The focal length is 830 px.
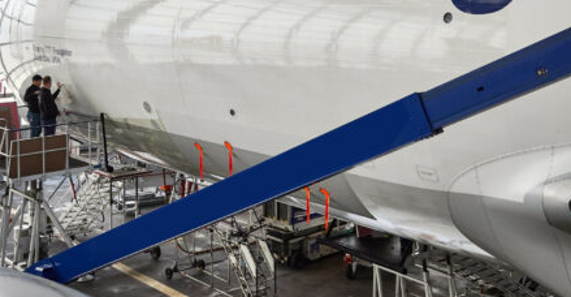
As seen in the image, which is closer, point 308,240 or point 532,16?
point 532,16

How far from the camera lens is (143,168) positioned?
20497 mm

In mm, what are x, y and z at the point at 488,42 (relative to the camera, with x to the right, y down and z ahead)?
(2015, -1054, 8193)

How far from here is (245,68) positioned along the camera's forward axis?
11043 mm

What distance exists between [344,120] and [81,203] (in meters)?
14.6

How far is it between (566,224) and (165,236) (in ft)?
14.9

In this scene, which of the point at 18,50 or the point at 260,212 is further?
the point at 260,212

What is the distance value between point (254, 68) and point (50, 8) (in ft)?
23.5

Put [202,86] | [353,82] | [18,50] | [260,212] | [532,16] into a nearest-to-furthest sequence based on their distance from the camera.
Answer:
[532,16] → [353,82] → [202,86] → [18,50] → [260,212]

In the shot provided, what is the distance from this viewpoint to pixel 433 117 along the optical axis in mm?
6993

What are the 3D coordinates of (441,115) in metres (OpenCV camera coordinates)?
(1.31, -0.28, 6.93)

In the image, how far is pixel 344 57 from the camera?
9637 millimetres

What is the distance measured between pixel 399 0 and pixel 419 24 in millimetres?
403

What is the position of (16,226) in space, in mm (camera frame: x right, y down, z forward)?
(-6462, 1855, 19782)

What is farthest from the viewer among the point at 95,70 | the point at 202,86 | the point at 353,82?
the point at 95,70

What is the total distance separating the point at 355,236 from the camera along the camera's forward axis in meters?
19.7

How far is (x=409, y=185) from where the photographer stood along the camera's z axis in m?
9.55

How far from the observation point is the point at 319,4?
9.97 m

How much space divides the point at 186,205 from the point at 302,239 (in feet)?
37.4

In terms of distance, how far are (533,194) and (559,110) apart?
34.0 inches

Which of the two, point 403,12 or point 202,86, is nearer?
point 403,12

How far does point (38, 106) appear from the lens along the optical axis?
17007mm

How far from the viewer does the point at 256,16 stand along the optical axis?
427 inches
